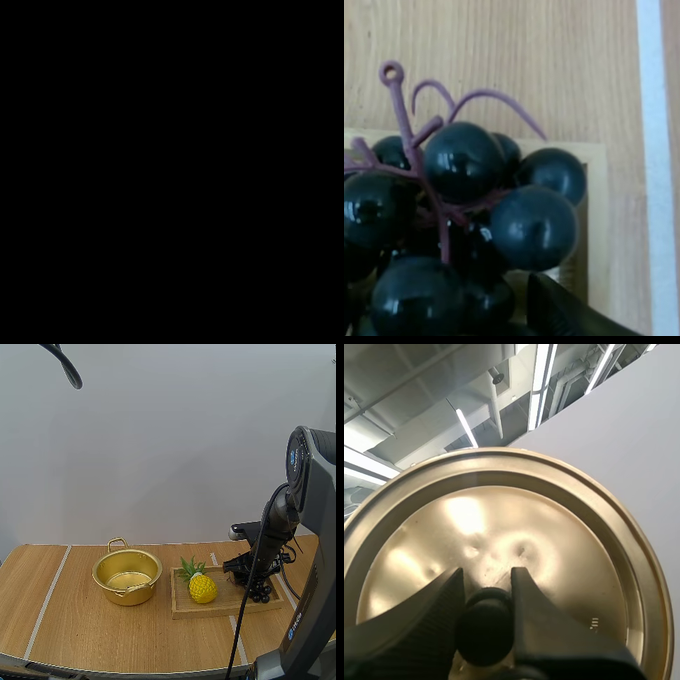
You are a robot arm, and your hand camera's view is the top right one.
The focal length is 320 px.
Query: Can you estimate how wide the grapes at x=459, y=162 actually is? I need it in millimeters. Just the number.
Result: 20
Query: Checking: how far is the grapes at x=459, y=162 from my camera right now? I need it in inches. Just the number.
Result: 3.0
